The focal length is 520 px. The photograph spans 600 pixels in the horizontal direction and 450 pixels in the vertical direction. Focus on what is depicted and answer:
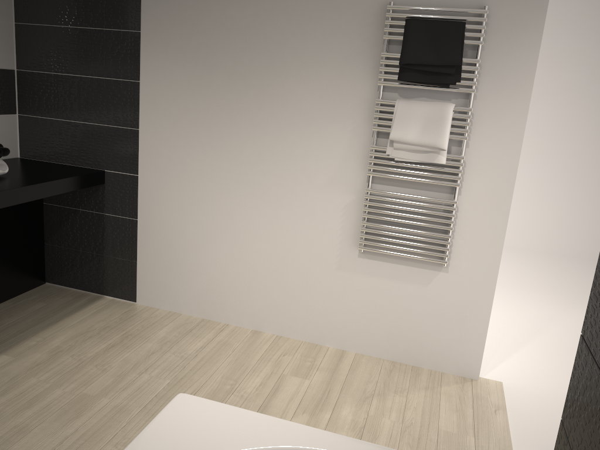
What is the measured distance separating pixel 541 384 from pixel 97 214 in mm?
2813

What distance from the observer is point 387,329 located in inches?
115

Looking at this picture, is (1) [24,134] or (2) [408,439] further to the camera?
(1) [24,134]

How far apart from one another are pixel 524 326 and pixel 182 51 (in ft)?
9.37

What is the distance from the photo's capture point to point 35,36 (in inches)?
126

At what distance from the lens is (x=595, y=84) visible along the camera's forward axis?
197 inches

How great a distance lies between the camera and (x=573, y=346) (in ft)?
10.9

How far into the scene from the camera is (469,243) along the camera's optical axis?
106 inches

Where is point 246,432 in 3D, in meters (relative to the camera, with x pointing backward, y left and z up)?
(-1.20, 0.12, -0.52)

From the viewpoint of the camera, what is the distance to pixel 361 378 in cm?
273

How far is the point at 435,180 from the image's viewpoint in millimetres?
2635

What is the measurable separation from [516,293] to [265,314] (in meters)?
2.21

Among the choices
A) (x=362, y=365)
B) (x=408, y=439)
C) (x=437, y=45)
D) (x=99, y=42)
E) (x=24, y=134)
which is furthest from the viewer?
(x=24, y=134)

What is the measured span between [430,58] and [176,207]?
1.69 metres

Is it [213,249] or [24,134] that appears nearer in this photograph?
[213,249]

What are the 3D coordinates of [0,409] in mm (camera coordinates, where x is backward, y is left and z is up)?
(-2239, 1292, -868)

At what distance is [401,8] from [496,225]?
3.86ft

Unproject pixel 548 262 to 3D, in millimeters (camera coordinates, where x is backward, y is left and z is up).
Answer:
(-5092, -2433, -532)

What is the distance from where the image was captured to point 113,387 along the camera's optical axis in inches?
97.0

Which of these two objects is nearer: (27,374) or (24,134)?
(27,374)

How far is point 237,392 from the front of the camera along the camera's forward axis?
251 centimetres

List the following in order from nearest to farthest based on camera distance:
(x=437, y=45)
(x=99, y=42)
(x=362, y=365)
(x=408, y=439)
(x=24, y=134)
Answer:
(x=408, y=439) → (x=437, y=45) → (x=362, y=365) → (x=99, y=42) → (x=24, y=134)

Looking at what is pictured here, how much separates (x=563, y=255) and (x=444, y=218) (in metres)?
3.35
